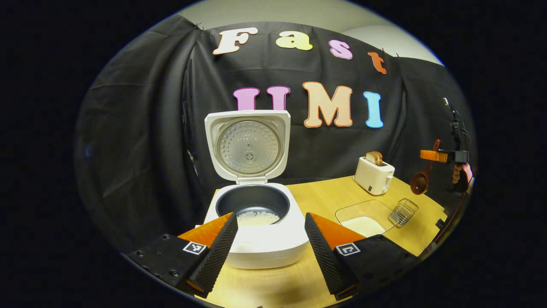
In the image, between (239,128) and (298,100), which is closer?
(239,128)

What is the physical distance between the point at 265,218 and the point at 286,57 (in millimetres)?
873

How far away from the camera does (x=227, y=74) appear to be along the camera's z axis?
60.3cm

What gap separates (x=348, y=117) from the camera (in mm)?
713

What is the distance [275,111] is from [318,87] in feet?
1.572

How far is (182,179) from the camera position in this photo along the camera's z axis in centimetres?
57.3

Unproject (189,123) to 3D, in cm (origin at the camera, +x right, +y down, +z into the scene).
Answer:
(-44.0, -20.0, 60.0)

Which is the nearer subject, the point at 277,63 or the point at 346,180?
the point at 277,63

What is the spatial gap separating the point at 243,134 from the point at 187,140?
1.513 ft

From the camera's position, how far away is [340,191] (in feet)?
2.018

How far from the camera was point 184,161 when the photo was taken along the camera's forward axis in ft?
1.971

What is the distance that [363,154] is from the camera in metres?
0.788

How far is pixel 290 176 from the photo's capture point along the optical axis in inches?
33.12

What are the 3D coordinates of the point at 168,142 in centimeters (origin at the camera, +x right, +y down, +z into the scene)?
(-48.7, -7.8, 49.2)

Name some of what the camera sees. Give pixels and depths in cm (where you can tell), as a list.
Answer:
- rice cooker (260, 239)
- dark inner pot (255, 205): 44.3 cm
- table (324, 196): 58.3 cm

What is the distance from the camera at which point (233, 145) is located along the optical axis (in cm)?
36.9

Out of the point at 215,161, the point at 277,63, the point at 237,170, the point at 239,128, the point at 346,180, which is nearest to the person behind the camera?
the point at 239,128

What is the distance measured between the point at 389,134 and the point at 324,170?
0.564 m
